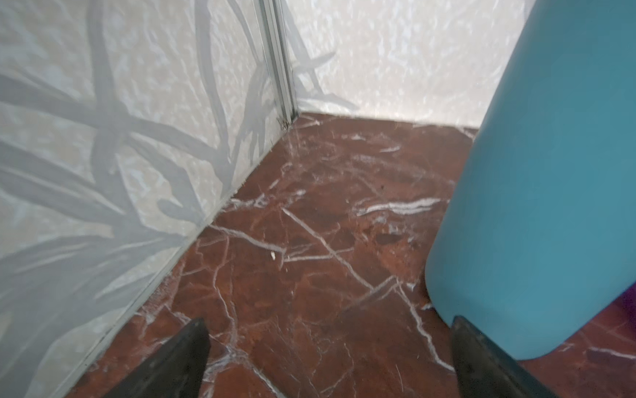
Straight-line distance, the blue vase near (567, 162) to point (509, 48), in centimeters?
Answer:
Approx. 35.3 cm
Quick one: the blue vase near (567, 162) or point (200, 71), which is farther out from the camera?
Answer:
Point (200, 71)
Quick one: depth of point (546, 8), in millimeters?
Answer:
Approx. 82 mm
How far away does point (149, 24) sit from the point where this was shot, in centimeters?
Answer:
Approx. 26.5 cm
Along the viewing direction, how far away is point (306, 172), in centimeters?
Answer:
Approx. 35.0 cm
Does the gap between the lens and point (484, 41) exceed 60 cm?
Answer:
Nope
